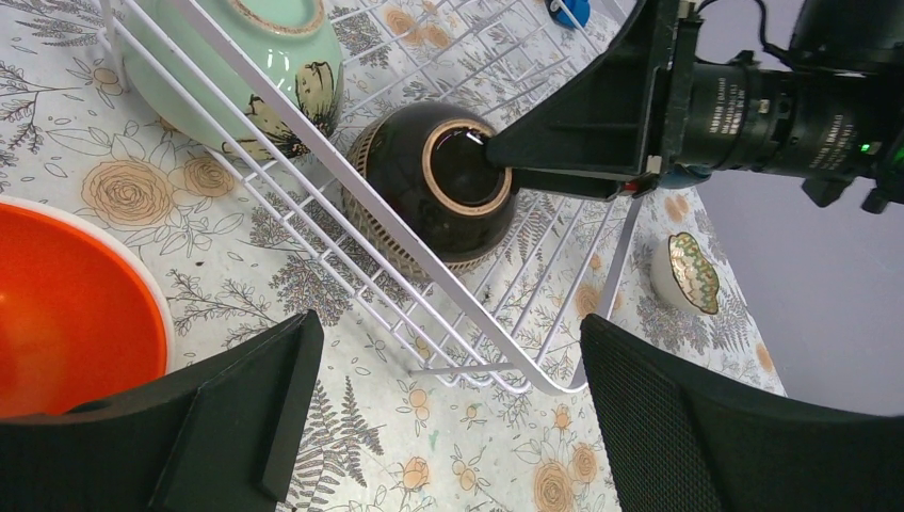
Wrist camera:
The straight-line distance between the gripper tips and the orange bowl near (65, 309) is 6.0 inches.
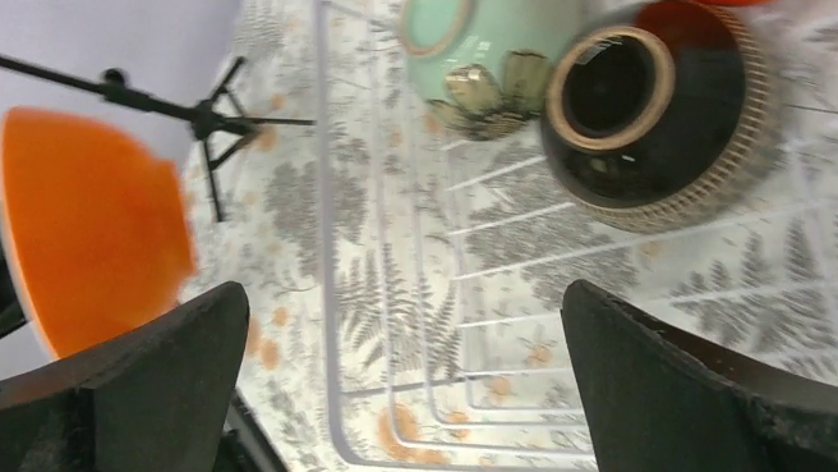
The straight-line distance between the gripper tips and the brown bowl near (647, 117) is 5.4 inches.
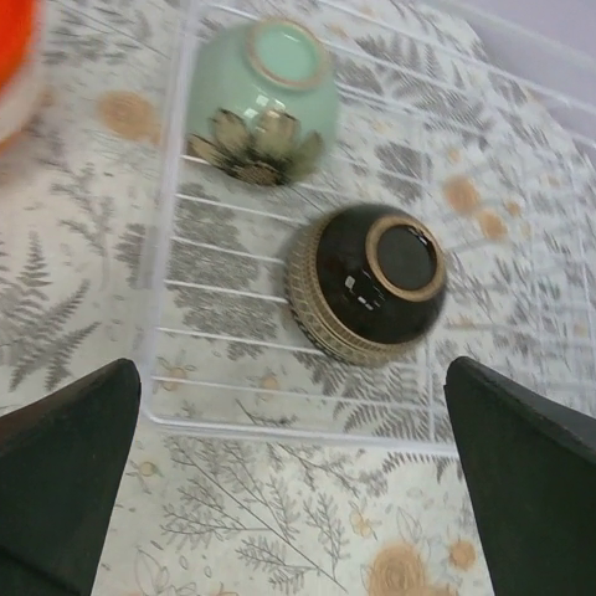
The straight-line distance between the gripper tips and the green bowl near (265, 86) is 9.1 inches.
